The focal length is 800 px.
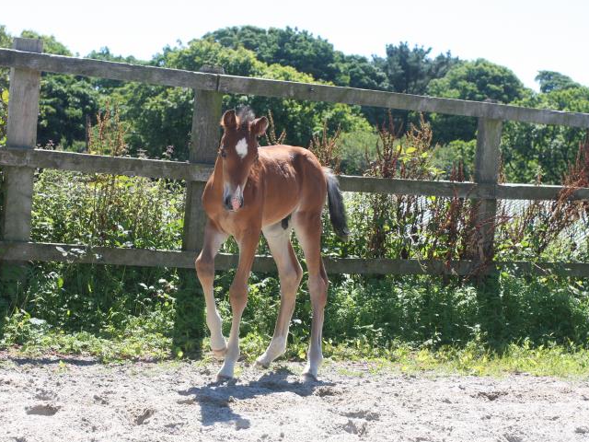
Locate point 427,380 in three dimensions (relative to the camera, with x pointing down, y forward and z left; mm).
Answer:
(1186, 5923, -987)

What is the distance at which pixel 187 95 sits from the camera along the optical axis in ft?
101

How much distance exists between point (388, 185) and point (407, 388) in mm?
2900

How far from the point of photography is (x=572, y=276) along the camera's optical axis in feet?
29.4

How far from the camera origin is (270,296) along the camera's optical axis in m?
7.39

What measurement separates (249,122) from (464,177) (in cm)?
405

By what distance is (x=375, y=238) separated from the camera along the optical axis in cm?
830

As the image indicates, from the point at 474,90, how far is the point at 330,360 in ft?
187

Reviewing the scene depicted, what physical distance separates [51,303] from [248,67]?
30.7m

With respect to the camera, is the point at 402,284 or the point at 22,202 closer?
the point at 22,202

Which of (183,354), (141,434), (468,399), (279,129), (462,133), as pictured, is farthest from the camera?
(462,133)

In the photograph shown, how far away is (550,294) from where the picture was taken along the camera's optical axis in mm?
8139

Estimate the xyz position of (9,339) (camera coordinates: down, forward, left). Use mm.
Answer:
(899, 6044, 2166)

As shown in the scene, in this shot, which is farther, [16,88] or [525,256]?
[525,256]

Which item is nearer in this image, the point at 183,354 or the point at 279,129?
the point at 183,354

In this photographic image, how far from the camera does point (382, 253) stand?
8.36m

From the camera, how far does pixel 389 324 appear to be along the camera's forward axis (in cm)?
736

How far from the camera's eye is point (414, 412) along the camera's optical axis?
4843 millimetres

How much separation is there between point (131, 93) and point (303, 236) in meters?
30.0

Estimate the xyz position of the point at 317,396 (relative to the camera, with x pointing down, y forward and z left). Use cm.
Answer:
(116, 527, -16)

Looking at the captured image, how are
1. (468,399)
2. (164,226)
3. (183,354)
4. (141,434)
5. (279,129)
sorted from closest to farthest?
(141,434) < (468,399) < (183,354) < (164,226) < (279,129)

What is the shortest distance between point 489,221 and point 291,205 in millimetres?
2952

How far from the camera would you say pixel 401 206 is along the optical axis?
8.48 m
